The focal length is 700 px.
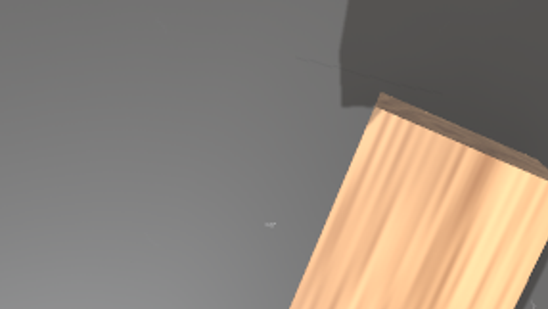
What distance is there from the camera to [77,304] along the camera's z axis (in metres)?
0.227

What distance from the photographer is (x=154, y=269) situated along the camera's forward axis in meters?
0.221

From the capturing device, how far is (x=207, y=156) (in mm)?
212

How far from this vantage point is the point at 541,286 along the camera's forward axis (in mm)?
200

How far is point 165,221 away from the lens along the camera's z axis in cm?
21.8

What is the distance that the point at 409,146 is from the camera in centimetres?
15.9

